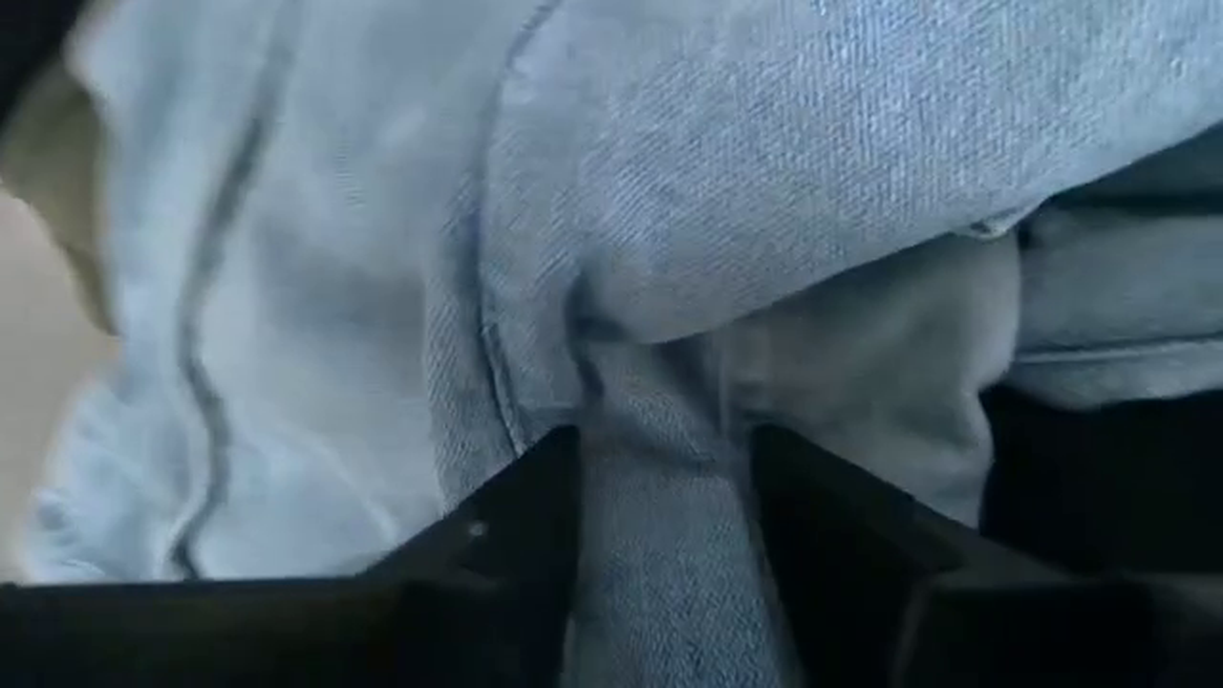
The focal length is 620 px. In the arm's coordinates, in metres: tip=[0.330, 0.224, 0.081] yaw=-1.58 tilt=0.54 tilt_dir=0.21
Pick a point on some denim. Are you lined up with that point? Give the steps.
Denim: at (658, 413)
Going straight down, the gripper lands at: (684, 448)
Offset right in the picture ≈ -0.004 m
Offset up in the picture ≈ 0.006 m
Picture right, in the arm's axes = (cos(yaw), sin(yaw)) = (cos(-1.58), sin(-1.58)) = (-0.009, -1.000)
Picture up, in the arm's axes = (-sin(yaw), cos(yaw)) = (1.000, -0.009)
Move = offset right * picture right + offset up * picture up = -0.004 * (-0.009, -1.000) + 0.006 * (1.000, -0.009) = (0.006, 0.004) m
Target = tip + move = (0.330, 0.224) + (0.006, 0.004) = (0.336, 0.228) m
Length of the move = sqrt(0.006^2 + 0.004^2) = 0.007 m
Lined up (within 0.02 m)? 0.007 < 0.02, so yes
